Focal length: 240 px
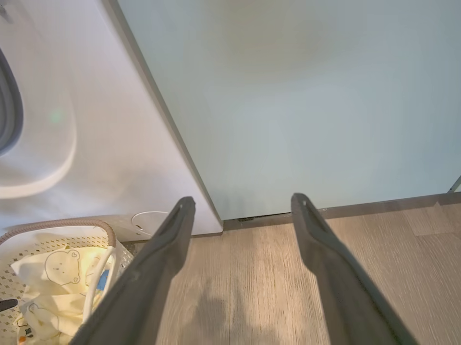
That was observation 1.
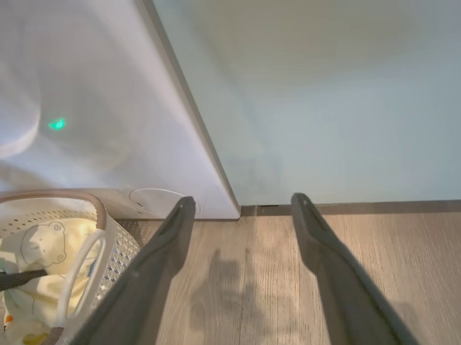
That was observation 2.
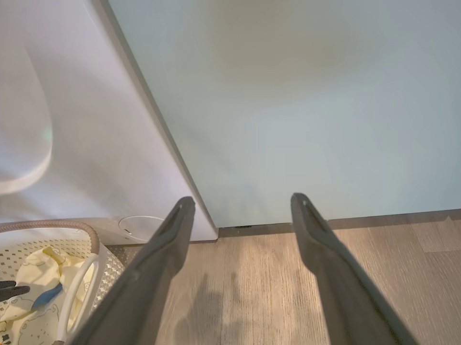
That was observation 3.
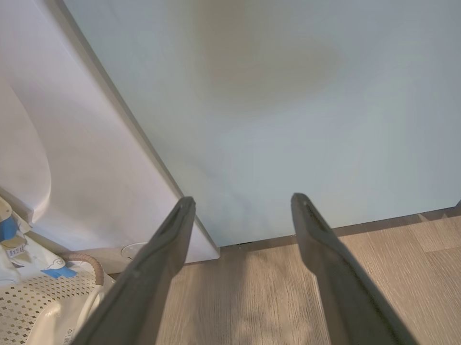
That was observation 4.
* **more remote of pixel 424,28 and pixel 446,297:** pixel 446,297
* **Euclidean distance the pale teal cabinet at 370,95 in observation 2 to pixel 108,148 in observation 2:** 263 millimeters
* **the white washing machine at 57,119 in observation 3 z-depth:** 240 millimeters
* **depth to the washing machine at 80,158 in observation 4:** 249 millimeters
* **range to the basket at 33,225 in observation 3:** 415 millimeters
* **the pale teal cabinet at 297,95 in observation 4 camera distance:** 205 millimeters
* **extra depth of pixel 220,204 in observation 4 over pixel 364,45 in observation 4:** 148 millimeters
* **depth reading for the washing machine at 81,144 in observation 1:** 300 millimeters
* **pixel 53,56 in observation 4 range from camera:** 175 millimeters
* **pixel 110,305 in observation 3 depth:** 59 millimeters
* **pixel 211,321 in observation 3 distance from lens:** 398 millimeters
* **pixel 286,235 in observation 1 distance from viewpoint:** 494 millimeters
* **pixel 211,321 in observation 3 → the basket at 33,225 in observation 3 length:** 355 millimeters
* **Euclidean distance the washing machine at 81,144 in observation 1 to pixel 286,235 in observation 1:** 402 millimeters
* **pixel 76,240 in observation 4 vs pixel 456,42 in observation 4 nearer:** pixel 456,42 in observation 4
